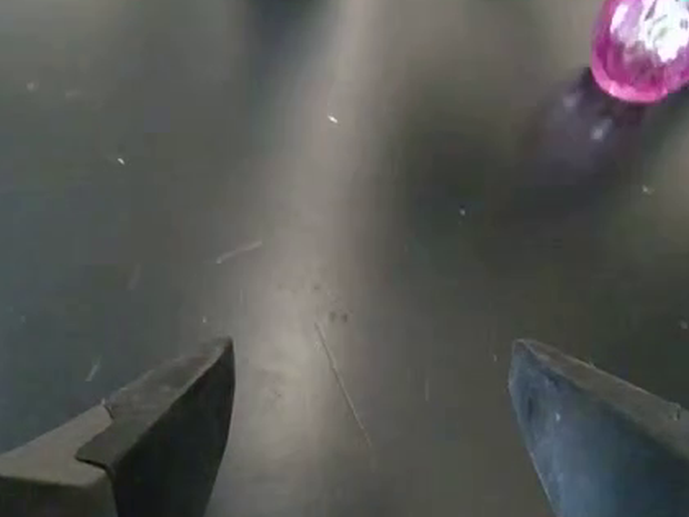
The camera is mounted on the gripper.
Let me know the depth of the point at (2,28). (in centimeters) Close to 24.2cm.
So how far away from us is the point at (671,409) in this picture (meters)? I'd say 0.076m.
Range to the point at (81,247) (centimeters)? Depth: 20.2cm.
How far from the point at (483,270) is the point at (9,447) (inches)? They're about 7.4in apart.
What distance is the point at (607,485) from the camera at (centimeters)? It's about 7.5cm away.
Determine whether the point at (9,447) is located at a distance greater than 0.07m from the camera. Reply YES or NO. YES.
